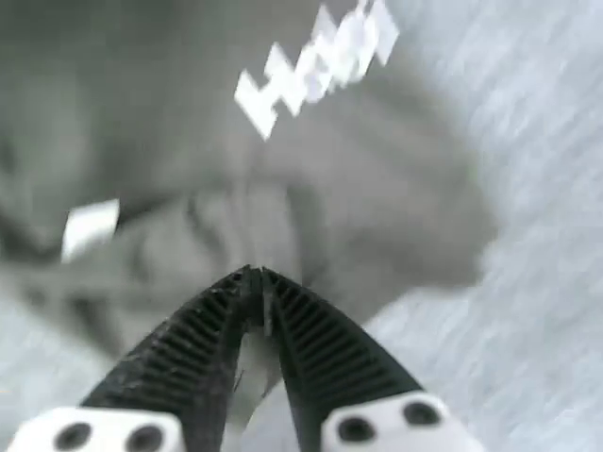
### Distance of the dark shirt at (190, 152) from the lens?
[1] 30 centimeters
[2] 16 centimeters
[2] 16 centimeters

### How far off is the point at (379, 326) from whoever took this picture?
[1] 20 centimeters
[2] 35 centimeters
[1] 20 centimeters

### Work out how far the point at (580, 312) is from the camera's viewpoint.
[1] 20 centimeters
[2] 43 centimeters
[3] 93 centimeters
[1] 20 centimeters

